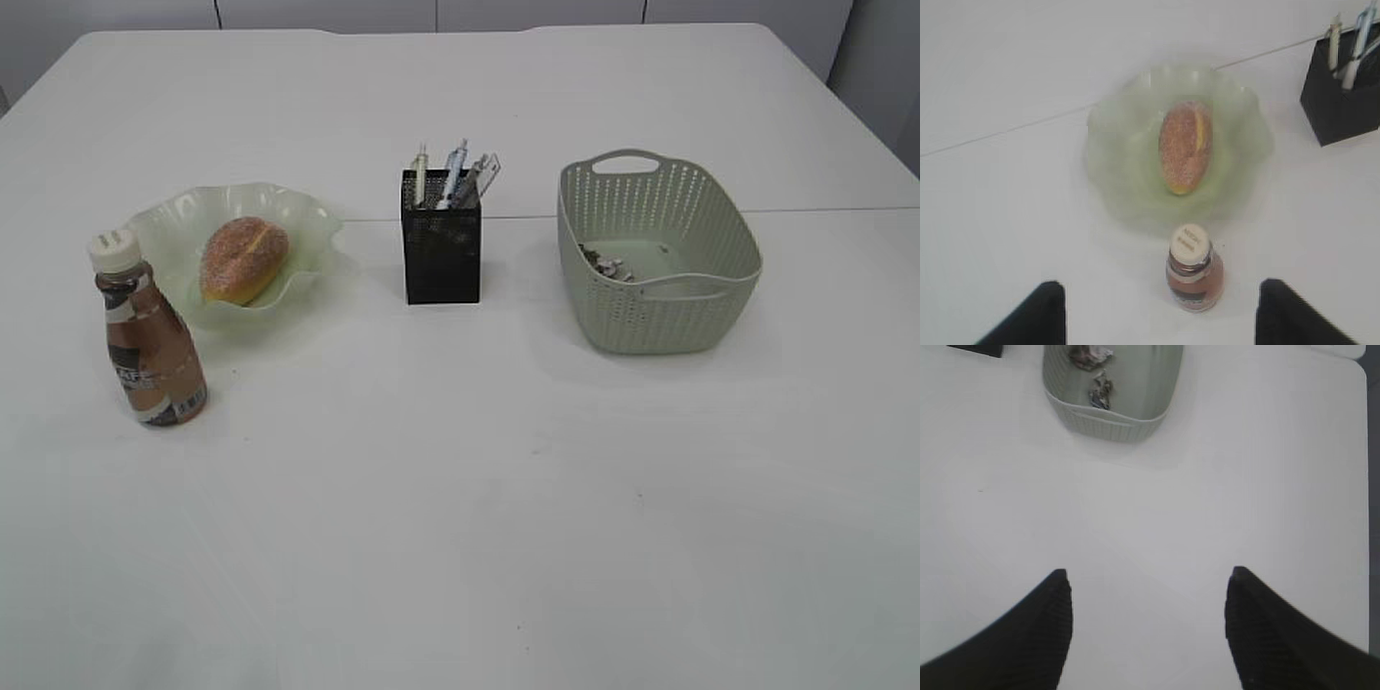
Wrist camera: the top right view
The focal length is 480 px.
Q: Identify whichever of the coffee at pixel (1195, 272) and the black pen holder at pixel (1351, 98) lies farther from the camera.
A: The black pen holder, it's more distant.
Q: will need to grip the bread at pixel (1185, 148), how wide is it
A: My estimate is 6.0 cm.
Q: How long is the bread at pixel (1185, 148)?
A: I make the bread at pixel (1185, 148) about 11.2 cm.
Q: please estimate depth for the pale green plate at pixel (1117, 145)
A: Roughly 59.5 cm from the viewpoint.
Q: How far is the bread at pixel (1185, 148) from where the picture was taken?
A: Estimated at 53.9 cm.
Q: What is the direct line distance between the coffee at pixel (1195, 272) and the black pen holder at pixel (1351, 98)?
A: Looks like 24.6 cm.
